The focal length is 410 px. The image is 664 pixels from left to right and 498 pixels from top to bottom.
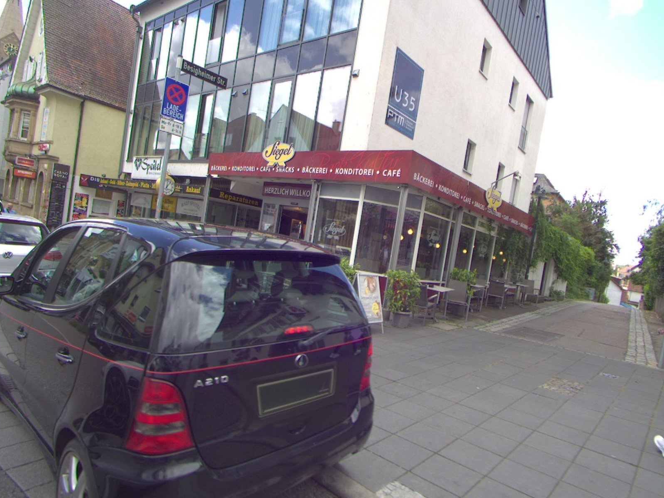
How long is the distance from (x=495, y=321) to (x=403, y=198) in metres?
4.34

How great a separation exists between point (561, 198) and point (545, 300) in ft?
129

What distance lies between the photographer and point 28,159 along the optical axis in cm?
2276

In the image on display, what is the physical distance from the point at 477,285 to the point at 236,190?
29.3 ft

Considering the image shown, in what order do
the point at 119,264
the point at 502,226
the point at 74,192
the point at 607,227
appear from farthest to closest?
the point at 607,227 → the point at 74,192 → the point at 502,226 → the point at 119,264

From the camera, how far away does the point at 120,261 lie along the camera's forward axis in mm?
2331

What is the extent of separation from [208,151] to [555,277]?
54.2 feet

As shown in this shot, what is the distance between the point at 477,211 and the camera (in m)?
11.7

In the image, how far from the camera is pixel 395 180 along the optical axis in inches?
356

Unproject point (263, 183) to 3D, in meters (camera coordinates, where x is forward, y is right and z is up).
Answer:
(13.67, -2.23, 2.07)

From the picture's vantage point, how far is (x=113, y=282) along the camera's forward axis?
277 cm

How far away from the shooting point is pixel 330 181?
1074 cm

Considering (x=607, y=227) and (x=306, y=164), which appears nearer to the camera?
(x=306, y=164)

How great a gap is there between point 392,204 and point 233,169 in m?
5.76

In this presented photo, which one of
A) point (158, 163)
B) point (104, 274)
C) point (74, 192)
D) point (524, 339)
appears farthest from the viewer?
point (74, 192)

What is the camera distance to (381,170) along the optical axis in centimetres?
934

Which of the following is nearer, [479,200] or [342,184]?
[342,184]

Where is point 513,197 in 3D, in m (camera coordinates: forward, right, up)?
(19.80, 8.93, 2.41)

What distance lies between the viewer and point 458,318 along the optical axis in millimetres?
10246

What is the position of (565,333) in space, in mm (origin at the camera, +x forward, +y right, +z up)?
(10178, 5962, -2061)

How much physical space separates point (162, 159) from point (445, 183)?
38.4ft

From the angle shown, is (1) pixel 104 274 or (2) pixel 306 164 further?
(2) pixel 306 164

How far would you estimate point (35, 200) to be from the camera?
72.0ft
